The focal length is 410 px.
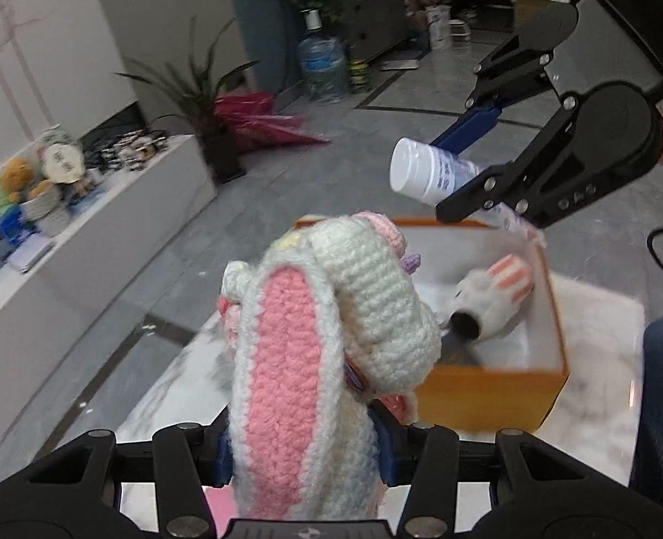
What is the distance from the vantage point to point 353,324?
0.108 metres

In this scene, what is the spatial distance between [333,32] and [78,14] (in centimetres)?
150.3

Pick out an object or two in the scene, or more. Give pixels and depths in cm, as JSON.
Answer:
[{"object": "orange box", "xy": [496, 390], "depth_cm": 32.0}, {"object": "tube", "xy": [431, 171], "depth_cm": 22.1}]

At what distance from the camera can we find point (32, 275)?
39.29 inches

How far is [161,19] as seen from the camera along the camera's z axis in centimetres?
144.8

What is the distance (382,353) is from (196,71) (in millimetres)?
1642

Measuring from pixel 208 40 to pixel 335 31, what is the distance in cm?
81.9

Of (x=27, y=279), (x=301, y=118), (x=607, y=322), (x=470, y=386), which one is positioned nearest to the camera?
(x=470, y=386)

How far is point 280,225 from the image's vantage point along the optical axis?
1.428 metres

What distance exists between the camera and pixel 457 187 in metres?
0.223

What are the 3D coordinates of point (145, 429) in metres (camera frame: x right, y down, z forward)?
(-0.233, 0.197, 0.444)

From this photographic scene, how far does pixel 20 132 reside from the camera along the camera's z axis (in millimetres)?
1055

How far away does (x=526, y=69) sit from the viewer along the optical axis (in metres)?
0.189

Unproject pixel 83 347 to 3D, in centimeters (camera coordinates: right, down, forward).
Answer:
(-82.4, 24.4, 115.7)

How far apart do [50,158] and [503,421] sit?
147.0 centimetres

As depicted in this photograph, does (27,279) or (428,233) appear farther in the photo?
(27,279)

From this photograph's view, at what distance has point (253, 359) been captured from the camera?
94mm
